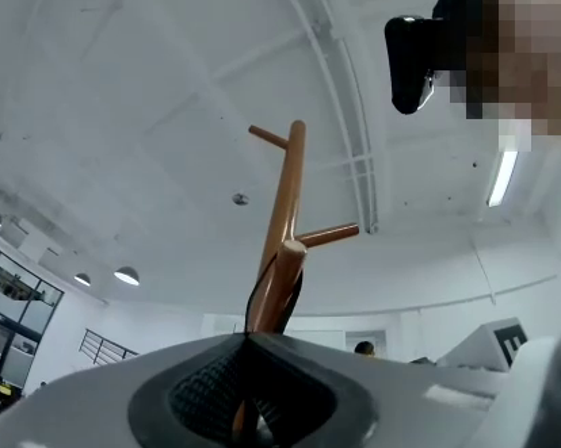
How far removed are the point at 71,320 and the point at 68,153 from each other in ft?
16.600

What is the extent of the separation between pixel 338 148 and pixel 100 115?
326.6 cm

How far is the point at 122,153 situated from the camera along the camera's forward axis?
8.318 feet

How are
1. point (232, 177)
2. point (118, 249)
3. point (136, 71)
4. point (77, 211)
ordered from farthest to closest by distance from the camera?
point (118, 249) → point (77, 211) → point (232, 177) → point (136, 71)

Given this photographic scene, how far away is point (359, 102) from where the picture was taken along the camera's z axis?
6.170 feet

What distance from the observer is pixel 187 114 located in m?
2.211

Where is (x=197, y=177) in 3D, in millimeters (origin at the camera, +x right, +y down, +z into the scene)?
(-1259, -724, 2937)

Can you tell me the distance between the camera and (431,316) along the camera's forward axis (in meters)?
2.687

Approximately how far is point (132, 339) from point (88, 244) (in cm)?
278.6

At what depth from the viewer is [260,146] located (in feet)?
8.342

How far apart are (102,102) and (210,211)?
7.891ft

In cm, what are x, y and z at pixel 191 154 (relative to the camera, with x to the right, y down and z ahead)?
(-122.3, -99.5, 264.3)

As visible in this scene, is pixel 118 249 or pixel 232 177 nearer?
pixel 232 177

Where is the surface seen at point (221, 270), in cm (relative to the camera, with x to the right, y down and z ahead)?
(-113.4, 89.9, 379.3)

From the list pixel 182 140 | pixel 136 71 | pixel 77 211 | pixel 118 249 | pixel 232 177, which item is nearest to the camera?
pixel 136 71

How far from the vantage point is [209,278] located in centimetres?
377.1

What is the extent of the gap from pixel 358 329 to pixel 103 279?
706.0 cm

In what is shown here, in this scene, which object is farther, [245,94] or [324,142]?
[324,142]

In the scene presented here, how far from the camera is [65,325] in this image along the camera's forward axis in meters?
3.579

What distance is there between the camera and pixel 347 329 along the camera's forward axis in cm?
425.9

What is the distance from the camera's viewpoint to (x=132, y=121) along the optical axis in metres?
2.196

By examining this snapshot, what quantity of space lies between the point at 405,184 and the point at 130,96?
3.820 metres

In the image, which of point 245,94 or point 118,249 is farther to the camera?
point 118,249
